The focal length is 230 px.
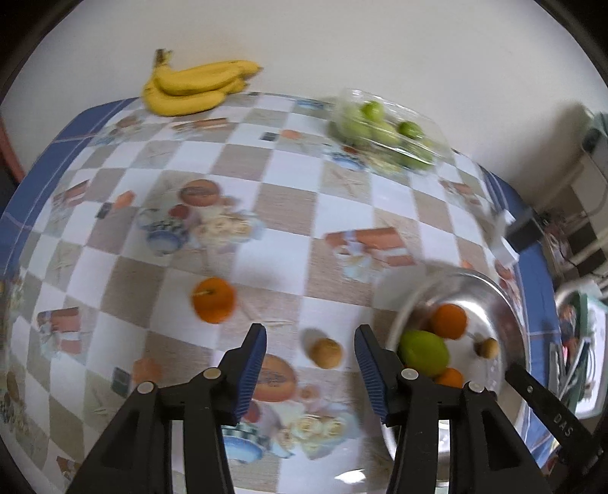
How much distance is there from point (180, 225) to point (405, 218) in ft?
0.846

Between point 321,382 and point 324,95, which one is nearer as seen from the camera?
point 321,382

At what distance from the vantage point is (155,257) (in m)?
0.193

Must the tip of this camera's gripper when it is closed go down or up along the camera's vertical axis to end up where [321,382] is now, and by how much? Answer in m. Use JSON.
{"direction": "down", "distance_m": 0.060}

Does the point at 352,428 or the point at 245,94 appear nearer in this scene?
the point at 352,428

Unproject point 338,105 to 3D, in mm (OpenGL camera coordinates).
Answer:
(45, 240, -284)

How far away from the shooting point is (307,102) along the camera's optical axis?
356 mm

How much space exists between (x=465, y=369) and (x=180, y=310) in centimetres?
29.7

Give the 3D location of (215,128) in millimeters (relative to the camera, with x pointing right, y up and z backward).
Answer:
(-137, 207, -283)

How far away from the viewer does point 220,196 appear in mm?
233

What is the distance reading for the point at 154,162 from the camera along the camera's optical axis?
0.239 metres

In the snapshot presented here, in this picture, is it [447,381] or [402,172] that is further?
[402,172]

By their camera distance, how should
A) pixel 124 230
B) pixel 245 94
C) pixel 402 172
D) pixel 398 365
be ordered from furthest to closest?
pixel 245 94 → pixel 402 172 → pixel 124 230 → pixel 398 365

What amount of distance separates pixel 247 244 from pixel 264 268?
0.030m

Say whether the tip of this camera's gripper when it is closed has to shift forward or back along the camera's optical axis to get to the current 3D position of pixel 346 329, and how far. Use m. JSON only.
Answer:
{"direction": "forward", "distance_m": 0.069}

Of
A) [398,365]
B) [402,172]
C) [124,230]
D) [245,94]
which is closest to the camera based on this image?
[398,365]

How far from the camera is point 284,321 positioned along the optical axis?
0.635ft

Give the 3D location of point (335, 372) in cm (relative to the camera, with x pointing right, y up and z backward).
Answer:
(2.3, -8.9, -18.2)

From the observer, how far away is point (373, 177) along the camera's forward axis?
28.8 centimetres

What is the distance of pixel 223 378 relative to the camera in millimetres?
72

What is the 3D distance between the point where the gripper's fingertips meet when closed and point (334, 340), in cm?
5.7

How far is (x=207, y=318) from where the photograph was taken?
0.534ft

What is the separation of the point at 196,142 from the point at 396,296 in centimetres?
32.0

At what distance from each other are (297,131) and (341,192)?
13.3cm

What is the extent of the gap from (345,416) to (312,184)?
24.2 cm

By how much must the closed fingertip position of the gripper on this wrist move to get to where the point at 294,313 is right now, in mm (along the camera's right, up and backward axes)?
(-12, -5, -67)

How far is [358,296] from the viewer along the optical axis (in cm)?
21.5
